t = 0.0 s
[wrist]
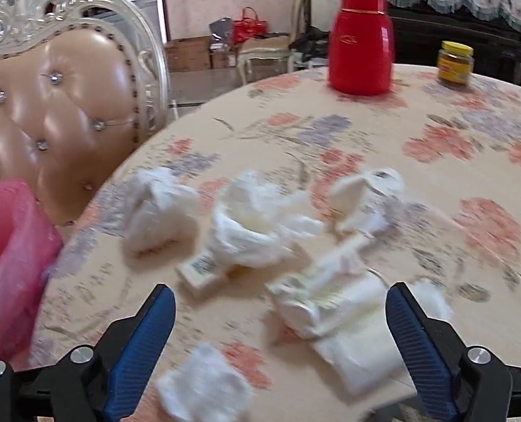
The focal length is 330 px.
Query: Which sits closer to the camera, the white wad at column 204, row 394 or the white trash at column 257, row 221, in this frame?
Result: The white wad
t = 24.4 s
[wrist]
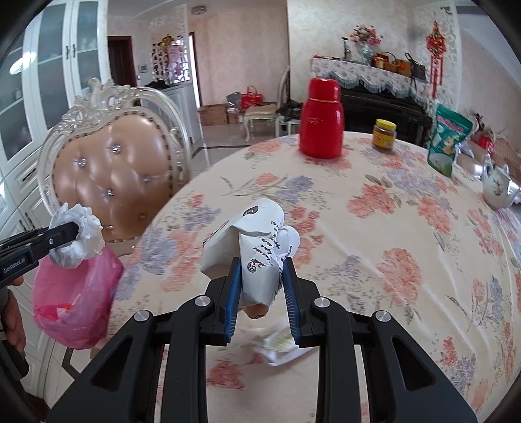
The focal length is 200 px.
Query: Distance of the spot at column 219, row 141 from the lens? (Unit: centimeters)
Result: Roughly 299.5 cm
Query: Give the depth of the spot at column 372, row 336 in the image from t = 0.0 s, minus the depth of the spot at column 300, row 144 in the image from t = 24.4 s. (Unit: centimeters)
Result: -38.6 cm
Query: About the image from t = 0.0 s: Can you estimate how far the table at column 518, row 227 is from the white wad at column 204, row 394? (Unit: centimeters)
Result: Roughly 35.4 cm
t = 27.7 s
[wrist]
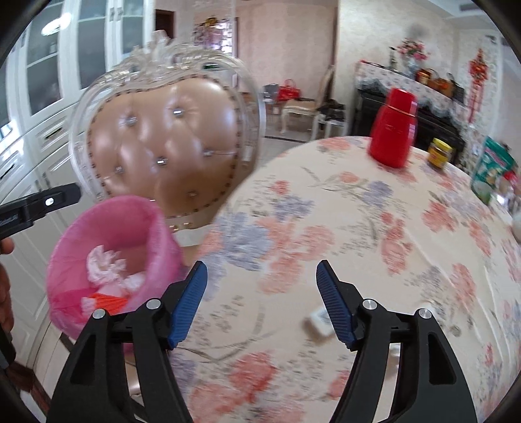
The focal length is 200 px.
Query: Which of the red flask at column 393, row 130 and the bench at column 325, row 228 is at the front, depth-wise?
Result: The bench
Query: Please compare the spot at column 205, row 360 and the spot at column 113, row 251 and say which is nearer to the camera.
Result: The spot at column 205, row 360
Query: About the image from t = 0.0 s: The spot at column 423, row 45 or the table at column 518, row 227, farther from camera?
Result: The spot at column 423, row 45
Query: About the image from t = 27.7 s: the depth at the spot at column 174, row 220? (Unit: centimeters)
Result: Roughly 58.5 cm
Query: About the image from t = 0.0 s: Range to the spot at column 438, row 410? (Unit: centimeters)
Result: Roughly 6.2 cm
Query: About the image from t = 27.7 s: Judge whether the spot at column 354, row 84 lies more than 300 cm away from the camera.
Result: No
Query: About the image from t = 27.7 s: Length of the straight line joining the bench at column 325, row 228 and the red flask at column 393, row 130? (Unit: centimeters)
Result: Roughly 38.8 cm
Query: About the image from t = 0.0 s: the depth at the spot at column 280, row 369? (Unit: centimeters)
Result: Roughly 20.5 cm
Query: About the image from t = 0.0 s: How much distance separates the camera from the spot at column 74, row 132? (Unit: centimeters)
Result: Roughly 52.8 cm
